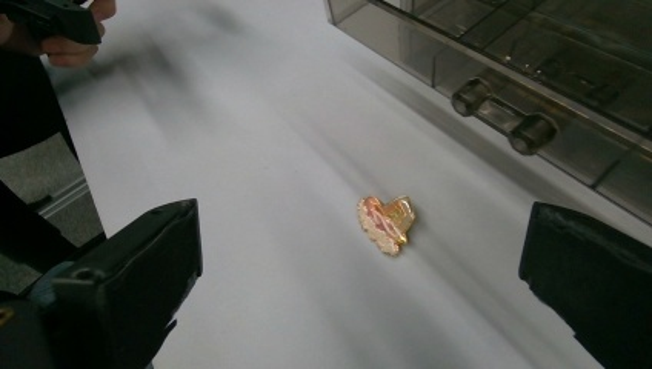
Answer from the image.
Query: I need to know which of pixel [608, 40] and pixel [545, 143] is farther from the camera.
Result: Pixel [608, 40].
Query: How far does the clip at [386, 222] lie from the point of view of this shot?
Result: Roughly 19 centimetres.
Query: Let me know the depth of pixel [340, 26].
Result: Roughly 18 centimetres.
